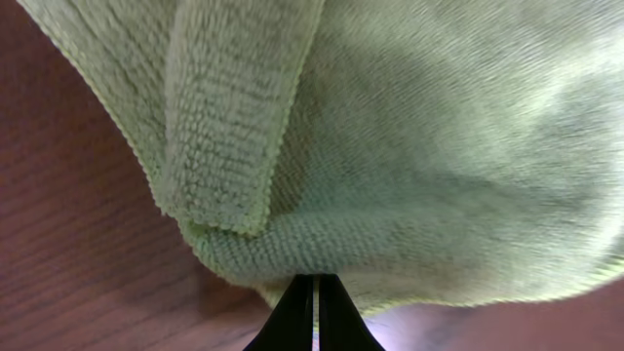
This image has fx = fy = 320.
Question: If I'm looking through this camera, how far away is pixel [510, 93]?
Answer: ~10.0cm

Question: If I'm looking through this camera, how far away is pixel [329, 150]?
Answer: ~10.0cm

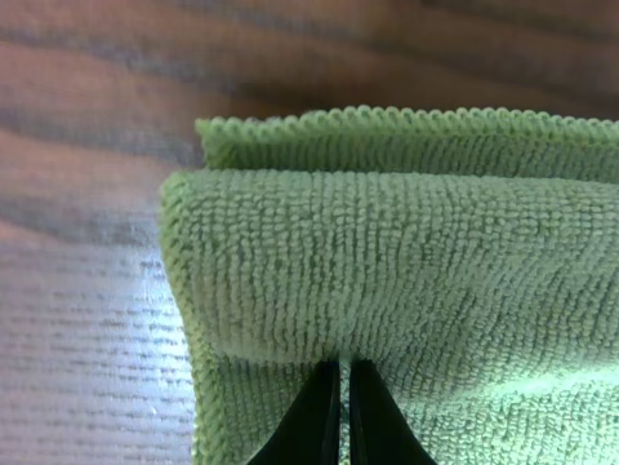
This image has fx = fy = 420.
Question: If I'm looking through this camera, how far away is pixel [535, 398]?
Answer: ~9.4cm

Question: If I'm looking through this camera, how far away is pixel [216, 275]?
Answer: ~8.0cm

